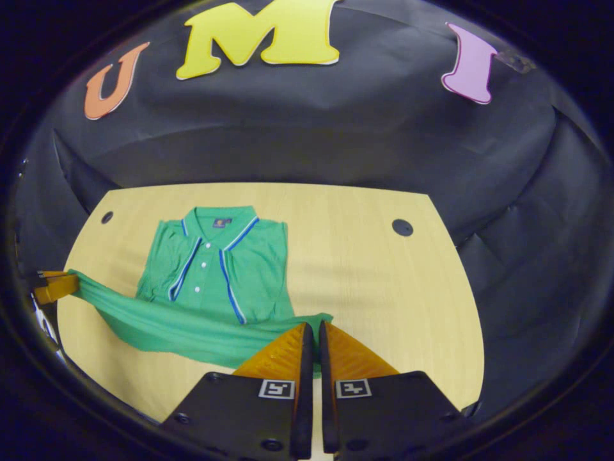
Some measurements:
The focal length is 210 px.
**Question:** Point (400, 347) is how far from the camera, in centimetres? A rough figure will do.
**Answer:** 27 centimetres

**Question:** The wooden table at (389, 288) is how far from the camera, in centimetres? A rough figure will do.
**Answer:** 35 centimetres

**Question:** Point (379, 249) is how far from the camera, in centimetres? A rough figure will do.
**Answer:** 42 centimetres

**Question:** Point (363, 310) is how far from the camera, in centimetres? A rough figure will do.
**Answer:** 33 centimetres

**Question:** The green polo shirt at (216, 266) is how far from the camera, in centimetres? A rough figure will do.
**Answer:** 37 centimetres

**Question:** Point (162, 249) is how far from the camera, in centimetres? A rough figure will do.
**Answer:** 38 centimetres

